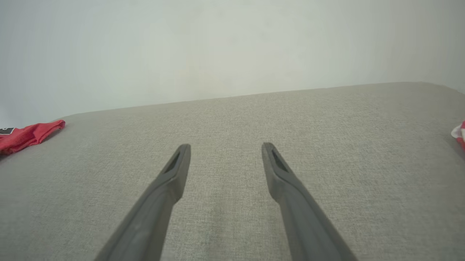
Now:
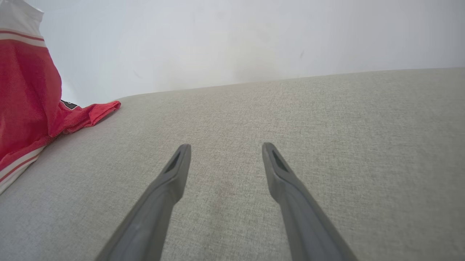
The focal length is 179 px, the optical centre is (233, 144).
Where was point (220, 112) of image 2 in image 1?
[160, 127]
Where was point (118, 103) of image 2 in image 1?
[62, 122]
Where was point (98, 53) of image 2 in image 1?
[36, 71]
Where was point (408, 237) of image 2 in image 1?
[251, 184]
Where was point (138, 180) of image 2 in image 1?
[93, 180]
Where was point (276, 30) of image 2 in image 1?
[209, 62]
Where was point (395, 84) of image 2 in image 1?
[275, 105]
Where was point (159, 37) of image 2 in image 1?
[105, 60]
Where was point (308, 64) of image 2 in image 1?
[236, 88]
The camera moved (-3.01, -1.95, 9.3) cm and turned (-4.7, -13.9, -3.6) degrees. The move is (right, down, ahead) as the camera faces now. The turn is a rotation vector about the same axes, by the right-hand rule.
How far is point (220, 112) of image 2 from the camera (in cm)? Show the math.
Match in image 1: (160, 127)
Lens distortion: small
With the camera's turn undone = (160, 127) rotated by (4.7, 13.9, 3.6) degrees = (208, 111)
Parallax in x = 208 - 220 = -12 px
Pixels from centre = 208 - 233 = -25 px
Depth = (focal length * move right - pixels from centre * move ahead) / parallax = (179 * (-3.01) - (-25) * 9.3) / (-12) = (-538.79 - (-232.5)) / (-12) = -306.29 / (-12) = 25.5 cm
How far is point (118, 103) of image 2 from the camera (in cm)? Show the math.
Match in image 1: (62, 122)
Lens distortion: too large to triangulate
Estimated depth ~ 41.4 cm
